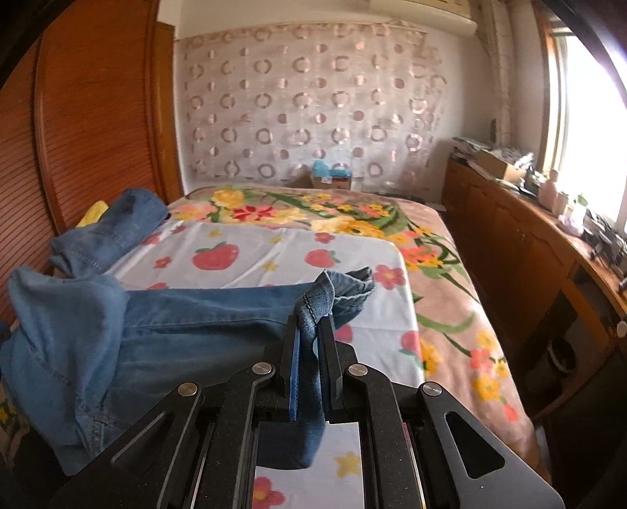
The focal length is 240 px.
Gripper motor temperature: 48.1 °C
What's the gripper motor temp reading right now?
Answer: The gripper motor is reading 48.1 °C.
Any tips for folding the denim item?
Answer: Lay it flat and smooth out the bunched fabric before folding one leg over the other.
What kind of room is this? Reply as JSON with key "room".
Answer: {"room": "bedroom"}
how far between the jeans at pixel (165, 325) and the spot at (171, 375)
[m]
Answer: 0.068 meters
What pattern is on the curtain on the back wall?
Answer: rings and dots
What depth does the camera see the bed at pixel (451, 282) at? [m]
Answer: 0.716 meters
